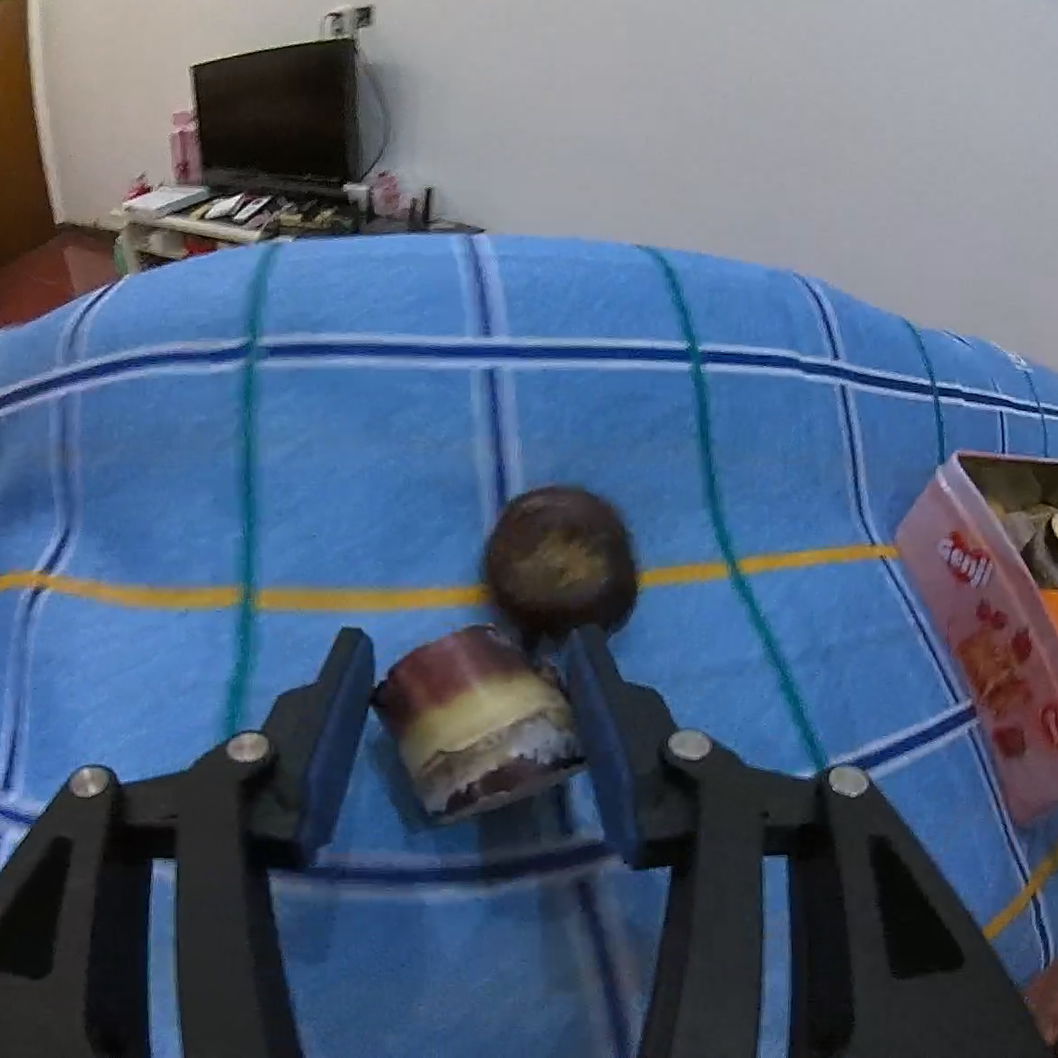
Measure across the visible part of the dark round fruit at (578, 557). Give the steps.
Actual size ≈ 4.2 cm
Endpoints: (483, 586), (632, 542)
Apparent size = √((632 - 483)² + (586 - 542)²) = 155 px
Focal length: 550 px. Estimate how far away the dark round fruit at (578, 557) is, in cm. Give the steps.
Depth = focal length · actual size / apparent size = 550 · 4.2 / 155 = 14.9 cm
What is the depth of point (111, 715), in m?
0.117
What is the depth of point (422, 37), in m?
1.062
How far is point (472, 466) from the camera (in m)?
0.174
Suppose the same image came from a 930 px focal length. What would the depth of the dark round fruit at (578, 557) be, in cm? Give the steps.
Depth = focal length · actual size / apparent size = 930 · 4.2 / 155 = 25.2 cm
